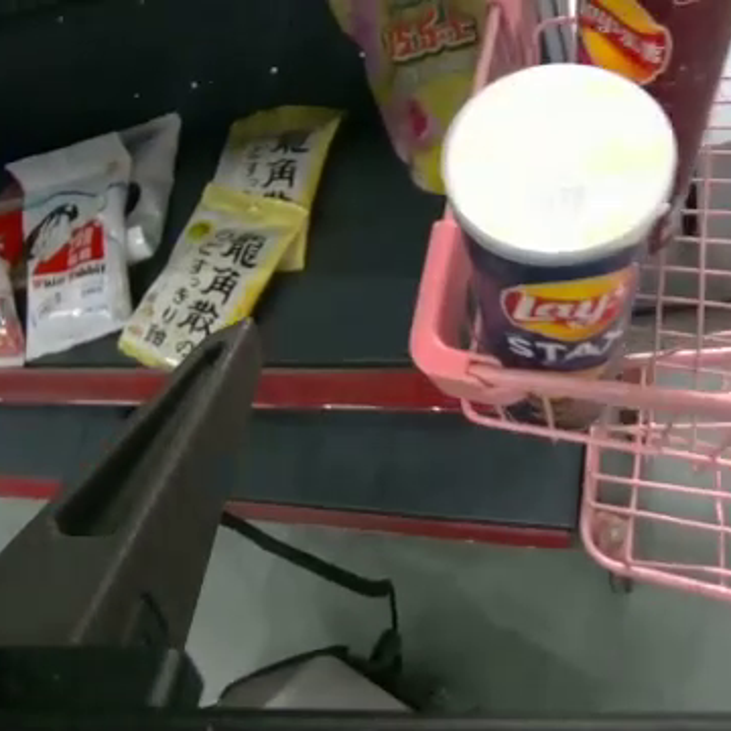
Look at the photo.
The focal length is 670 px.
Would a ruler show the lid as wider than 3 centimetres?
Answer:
yep
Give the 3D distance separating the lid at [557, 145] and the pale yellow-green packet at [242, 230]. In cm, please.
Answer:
roughly 49.7 centimetres
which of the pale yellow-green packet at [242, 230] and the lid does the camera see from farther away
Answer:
the pale yellow-green packet
